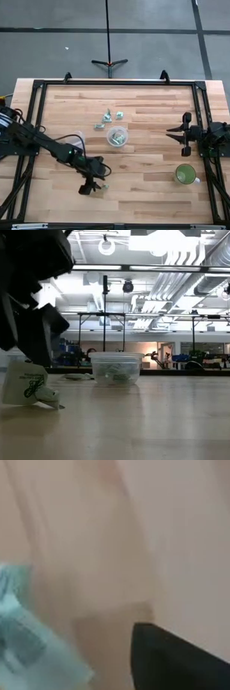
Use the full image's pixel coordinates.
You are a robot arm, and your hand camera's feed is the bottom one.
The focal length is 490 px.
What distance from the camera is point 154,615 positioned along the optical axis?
0.600 ft

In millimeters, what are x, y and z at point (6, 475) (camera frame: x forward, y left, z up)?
(168, 38, 35)

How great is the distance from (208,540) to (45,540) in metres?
0.071

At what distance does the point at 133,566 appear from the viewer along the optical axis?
0.604 feet

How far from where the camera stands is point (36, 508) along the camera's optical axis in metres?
0.170

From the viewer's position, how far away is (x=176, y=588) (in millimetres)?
191

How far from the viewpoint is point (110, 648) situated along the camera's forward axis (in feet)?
0.557

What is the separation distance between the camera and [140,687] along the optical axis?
0.106m

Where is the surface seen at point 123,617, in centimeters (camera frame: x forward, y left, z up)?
(17.6, -0.2, -1.5)

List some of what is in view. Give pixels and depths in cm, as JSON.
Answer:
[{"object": "crumpled green-and-white sachet", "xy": [14, 645], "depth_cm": 14.5}]

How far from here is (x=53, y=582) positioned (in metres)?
0.165

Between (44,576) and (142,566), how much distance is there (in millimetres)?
40

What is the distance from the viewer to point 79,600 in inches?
6.63
